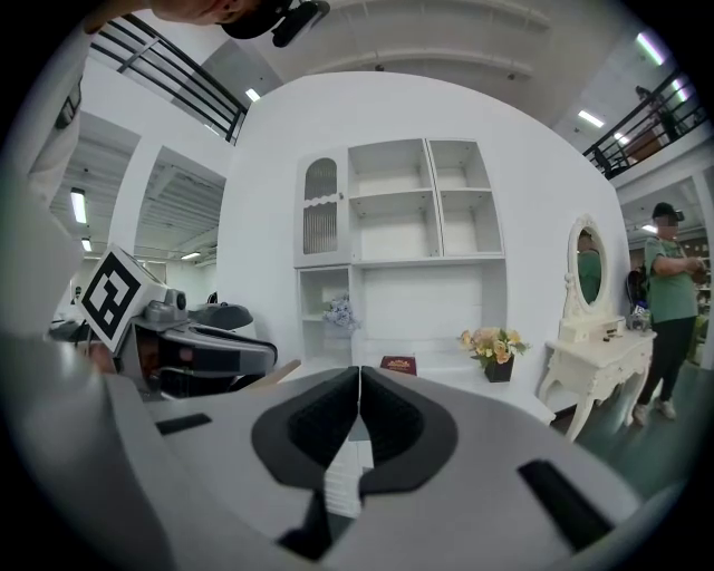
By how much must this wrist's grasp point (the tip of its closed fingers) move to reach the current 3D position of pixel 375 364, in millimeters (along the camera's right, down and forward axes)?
(89, 328, 690)

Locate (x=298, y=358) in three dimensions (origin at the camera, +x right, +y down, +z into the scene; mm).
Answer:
(-413, 484, 1068)

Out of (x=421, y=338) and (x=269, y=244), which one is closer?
(x=421, y=338)

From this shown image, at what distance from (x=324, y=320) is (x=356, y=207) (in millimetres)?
579

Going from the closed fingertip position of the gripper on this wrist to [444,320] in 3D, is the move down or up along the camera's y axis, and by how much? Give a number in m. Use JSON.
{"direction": "down", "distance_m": 0.129}

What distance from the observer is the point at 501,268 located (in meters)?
0.61

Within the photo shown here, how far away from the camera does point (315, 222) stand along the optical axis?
75.8 cm

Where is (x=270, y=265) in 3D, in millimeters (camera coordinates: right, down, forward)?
(-626, -156, 1110)

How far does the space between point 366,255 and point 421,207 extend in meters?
0.40

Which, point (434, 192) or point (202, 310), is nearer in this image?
point (434, 192)

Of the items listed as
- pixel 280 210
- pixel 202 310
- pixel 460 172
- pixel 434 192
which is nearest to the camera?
pixel 434 192

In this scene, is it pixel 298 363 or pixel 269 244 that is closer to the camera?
pixel 298 363

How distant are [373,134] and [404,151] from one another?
0.39 m

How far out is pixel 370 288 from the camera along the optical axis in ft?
3.13

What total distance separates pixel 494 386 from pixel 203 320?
132.4 centimetres

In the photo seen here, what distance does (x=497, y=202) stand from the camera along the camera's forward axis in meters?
0.57

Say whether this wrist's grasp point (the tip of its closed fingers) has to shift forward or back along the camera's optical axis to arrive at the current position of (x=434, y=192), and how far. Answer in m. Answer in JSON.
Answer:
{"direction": "forward", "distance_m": 0.531}

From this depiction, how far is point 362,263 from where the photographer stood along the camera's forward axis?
0.73 m

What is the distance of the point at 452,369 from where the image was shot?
25.97 inches

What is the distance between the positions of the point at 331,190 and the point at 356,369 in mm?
831

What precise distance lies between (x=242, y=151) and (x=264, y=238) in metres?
1.14

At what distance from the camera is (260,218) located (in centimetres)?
113.2

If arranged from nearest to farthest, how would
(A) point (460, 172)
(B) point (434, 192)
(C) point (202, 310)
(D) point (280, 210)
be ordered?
(B) point (434, 192), (C) point (202, 310), (A) point (460, 172), (D) point (280, 210)

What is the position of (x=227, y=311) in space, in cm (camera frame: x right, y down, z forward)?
(-70.4, 12.7, 76.3)

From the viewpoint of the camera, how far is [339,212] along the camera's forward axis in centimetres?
72.5

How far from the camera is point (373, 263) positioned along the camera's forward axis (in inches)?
28.32

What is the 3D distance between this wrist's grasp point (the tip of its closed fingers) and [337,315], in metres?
0.57
